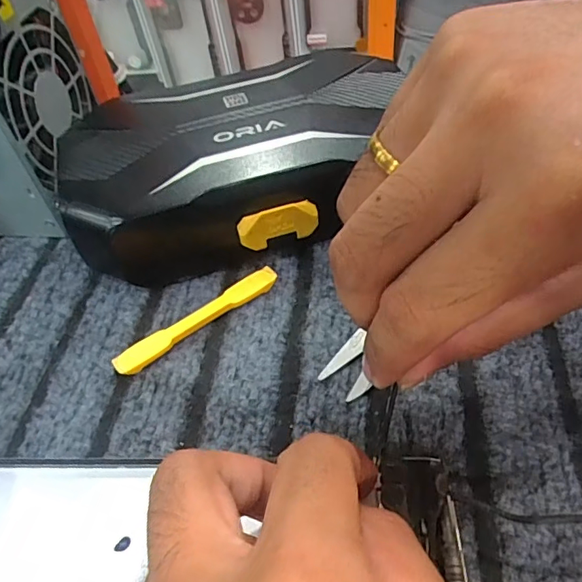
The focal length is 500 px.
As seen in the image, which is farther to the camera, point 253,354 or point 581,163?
point 253,354

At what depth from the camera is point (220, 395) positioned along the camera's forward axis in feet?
0.67

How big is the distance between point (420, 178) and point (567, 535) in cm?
12.7

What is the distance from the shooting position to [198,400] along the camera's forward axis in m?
0.20

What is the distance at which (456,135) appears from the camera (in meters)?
0.11

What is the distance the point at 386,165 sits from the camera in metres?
0.14

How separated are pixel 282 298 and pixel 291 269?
18 millimetres

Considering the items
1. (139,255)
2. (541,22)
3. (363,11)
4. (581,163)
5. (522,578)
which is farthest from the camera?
(363,11)

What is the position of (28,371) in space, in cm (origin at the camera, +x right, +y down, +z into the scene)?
(-11.5, 3.5, 21.9)

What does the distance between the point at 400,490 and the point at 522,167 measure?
4.48 inches

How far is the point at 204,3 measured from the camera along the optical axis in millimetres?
686

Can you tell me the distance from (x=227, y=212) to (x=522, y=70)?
156 mm

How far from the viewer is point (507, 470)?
0.17m

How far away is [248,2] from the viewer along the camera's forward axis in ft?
2.23

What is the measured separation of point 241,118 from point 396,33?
1.819 ft

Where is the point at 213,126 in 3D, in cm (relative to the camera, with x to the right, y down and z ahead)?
(-3.7, -7.9, 24.1)

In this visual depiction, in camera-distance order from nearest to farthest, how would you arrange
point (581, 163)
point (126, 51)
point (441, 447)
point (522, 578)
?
point (581, 163) → point (522, 578) → point (441, 447) → point (126, 51)

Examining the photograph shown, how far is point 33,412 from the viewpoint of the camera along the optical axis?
0.673ft

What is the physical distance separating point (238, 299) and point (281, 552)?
14.4 cm

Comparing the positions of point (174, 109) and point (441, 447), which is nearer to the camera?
point (441, 447)

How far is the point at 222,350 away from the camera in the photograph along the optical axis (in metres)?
0.22

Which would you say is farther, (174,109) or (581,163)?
(174,109)

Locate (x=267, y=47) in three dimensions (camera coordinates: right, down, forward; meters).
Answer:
(-0.034, -0.355, 0.728)
